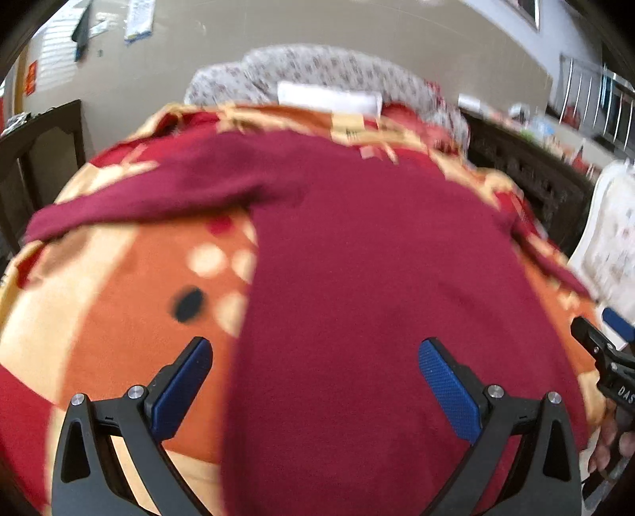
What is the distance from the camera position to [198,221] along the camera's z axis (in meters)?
0.228

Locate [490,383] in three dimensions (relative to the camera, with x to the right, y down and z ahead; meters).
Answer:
(0.137, 0.092, 0.140)

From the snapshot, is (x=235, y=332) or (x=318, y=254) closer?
(x=235, y=332)

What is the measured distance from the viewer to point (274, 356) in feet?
0.474

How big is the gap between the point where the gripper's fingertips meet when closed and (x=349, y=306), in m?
0.057

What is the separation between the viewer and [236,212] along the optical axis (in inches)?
9.91

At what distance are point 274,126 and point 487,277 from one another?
43.7 cm

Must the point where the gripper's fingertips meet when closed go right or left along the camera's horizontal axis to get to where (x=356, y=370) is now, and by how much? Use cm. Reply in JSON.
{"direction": "right", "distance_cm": 2.6}

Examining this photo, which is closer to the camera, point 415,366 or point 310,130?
point 415,366

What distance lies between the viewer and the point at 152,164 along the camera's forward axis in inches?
10.82

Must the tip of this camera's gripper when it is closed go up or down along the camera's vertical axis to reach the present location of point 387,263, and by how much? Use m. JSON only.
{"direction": "up", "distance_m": 0.039}

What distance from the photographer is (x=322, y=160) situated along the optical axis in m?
0.310

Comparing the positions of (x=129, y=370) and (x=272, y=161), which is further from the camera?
(x=272, y=161)

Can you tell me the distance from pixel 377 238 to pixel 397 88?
3.194 ft

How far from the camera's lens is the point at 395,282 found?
0.208m

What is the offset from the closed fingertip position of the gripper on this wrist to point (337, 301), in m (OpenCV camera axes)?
(0.016, -0.009, 0.053)

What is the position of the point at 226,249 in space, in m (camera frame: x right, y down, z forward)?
(-0.083, -0.017, 0.213)

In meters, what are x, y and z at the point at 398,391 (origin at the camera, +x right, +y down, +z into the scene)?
(0.053, 0.081, 0.137)

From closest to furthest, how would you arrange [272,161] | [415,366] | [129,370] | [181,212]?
[129,370] → [415,366] → [181,212] → [272,161]

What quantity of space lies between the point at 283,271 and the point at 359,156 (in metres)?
0.242

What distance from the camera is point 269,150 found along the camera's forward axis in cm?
29.1

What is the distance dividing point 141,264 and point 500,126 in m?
1.494

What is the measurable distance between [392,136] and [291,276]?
52.4cm

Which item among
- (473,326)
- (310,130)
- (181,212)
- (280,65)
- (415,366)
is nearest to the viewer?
(415,366)

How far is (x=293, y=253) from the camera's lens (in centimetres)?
21.3

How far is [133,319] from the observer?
140mm

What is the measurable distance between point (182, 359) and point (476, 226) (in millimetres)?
350
